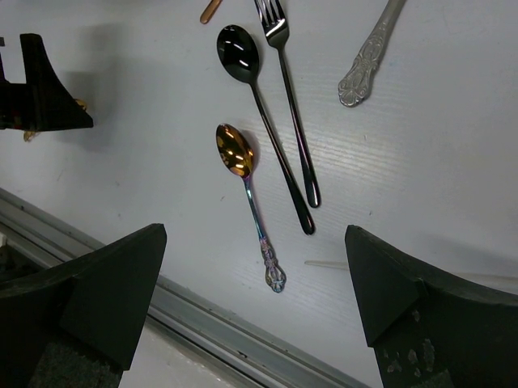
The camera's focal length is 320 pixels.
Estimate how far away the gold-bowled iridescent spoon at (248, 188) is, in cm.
29.8
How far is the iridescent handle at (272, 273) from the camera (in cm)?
28.7
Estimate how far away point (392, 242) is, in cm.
24.6
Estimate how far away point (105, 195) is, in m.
0.410
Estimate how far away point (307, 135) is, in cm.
27.9
